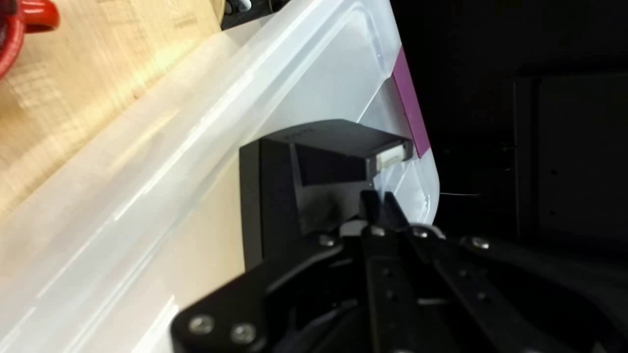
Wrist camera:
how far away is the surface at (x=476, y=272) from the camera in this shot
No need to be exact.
0.10 m

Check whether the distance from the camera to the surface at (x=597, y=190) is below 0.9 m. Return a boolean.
true

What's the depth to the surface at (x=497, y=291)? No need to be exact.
0.09 m

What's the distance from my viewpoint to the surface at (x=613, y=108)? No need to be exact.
0.46 m

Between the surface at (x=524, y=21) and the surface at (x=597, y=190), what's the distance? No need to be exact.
0.26 m

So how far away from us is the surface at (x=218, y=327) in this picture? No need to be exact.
0.08 m

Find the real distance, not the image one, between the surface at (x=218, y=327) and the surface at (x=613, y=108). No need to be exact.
0.56 m

